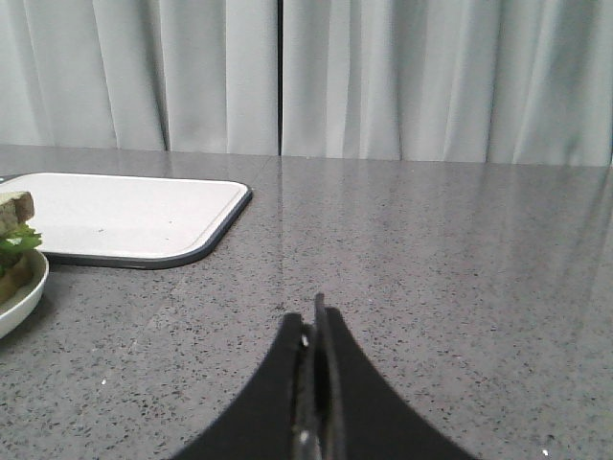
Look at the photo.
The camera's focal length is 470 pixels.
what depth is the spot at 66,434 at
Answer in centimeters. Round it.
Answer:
The camera is 23 centimeters from the spot at 66,434.
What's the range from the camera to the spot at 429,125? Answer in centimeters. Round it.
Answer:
Around 74 centimeters.
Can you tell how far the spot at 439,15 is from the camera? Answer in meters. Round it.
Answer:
I'd say 0.69 meters.
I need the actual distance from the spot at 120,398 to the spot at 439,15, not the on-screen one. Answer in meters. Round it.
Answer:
About 0.66 meters.
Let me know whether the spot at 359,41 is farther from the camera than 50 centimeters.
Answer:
yes
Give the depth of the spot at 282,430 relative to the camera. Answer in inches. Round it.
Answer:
Approximately 3 inches.
